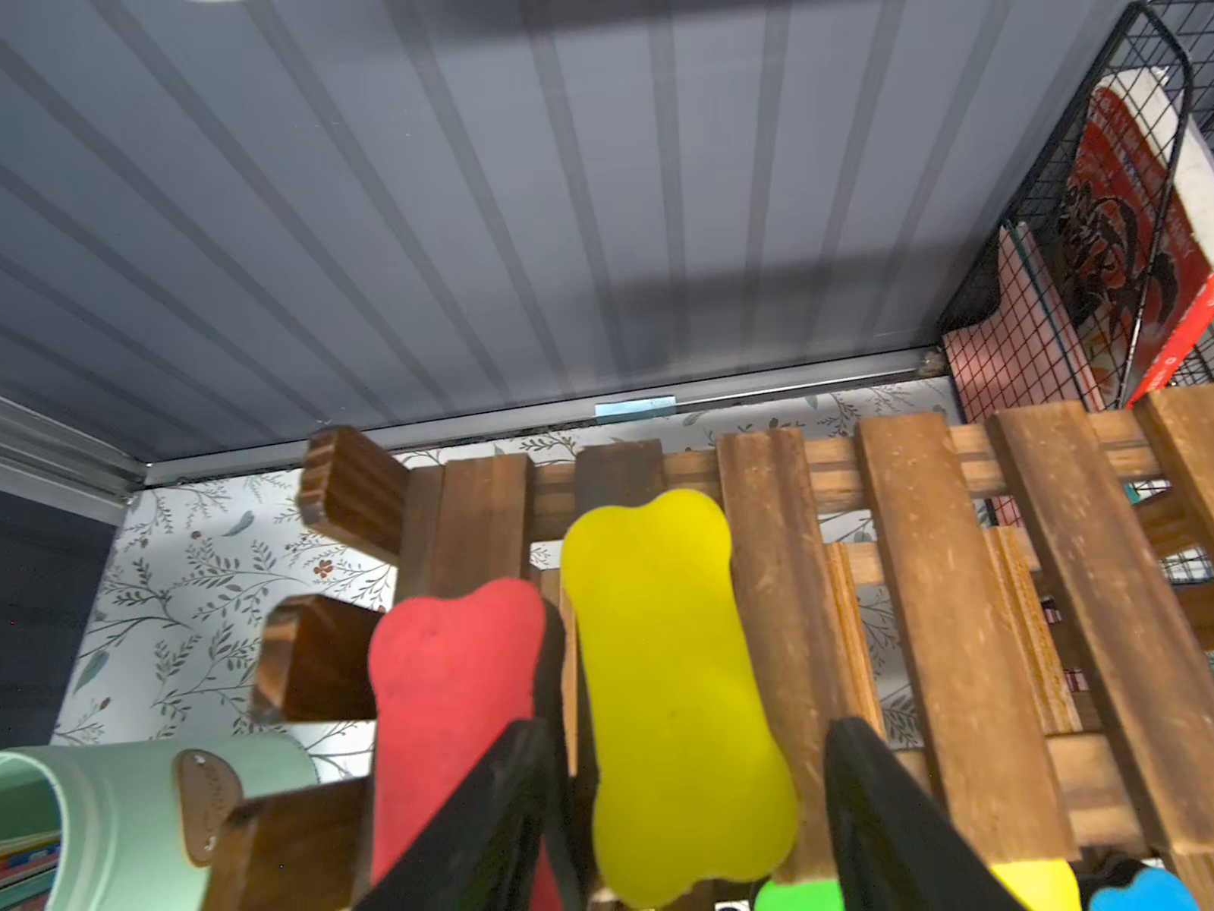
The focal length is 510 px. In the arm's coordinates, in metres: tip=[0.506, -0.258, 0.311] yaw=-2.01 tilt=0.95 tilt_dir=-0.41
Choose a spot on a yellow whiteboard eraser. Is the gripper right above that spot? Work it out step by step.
Yellow whiteboard eraser: pixel (660, 669)
Spot straight below the gripper: (679, 743)
Gap right in the image ≈ -0.004 m
Gap up in the image ≈ 0.013 m
Image right, in the arm's axes = (cos(yaw), sin(yaw)) = (cos(-2.01), sin(-2.01)) = (-0.425, -0.905)
Image up, in the arm's axes = (-sin(yaw), cos(yaw)) = (0.905, -0.425)
Move = gap right · image right + gap up · image up = -0.004 · (-0.425, -0.905) + 0.013 · (0.905, -0.425) = (0.013, -0.002) m
Goal = tip + move = (0.506, -0.258) + (0.013, -0.002) = (0.519, -0.260) m
Distance to move = √(0.013² + (-0.002)²) = 0.013 m
Lined up (within 0.02 m)? 0.013 < 0.02, so yes
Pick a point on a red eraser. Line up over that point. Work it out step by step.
Red eraser: pixel (448, 687)
Spot straight below the gripper: (679, 743)
Gap right in the image ≈ -0.048 m
Gap up in the image ≈ 0.010 m
Image right, in the arm's axes = (cos(yaw), sin(yaw)) = (cos(-2.01), sin(-2.01)) = (-0.425, -0.905)
Image up, in the arm's axes = (-sin(yaw), cos(yaw)) = (0.905, -0.425)
Move = gap right · image right + gap up · image up = -0.048 · (-0.425, -0.905) + 0.010 · (0.905, -0.425) = (0.029, 0.039) m
Goal = tip + move = (0.506, -0.258) + (0.029, 0.039) = (0.535, -0.219) m
Distance to move = √(0.029² + 0.039²) = 0.049 m
Already lined up (within 0.02 m)? 0.049 ≥ 0.02, so no
